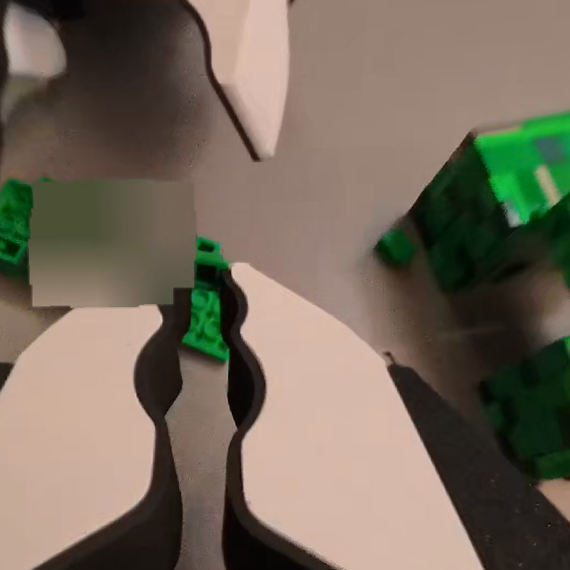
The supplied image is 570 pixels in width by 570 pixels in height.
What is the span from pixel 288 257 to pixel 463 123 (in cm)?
9.3

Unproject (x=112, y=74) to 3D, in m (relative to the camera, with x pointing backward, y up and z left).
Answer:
(-0.229, 0.084, 0.070)

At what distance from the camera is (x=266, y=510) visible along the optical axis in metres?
0.07

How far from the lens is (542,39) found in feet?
0.88

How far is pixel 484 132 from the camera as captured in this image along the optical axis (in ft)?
0.59

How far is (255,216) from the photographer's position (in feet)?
0.70

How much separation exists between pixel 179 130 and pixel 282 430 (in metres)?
0.17

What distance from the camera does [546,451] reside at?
0.556 ft

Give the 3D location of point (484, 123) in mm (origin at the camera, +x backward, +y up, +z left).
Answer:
(-245, 62, -75)

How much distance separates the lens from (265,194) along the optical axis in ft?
0.71

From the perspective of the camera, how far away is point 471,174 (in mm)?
182

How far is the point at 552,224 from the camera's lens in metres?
0.16

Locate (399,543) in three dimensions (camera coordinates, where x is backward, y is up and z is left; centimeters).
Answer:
(-6.9, -3.0, -1.3)

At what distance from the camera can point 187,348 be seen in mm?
189
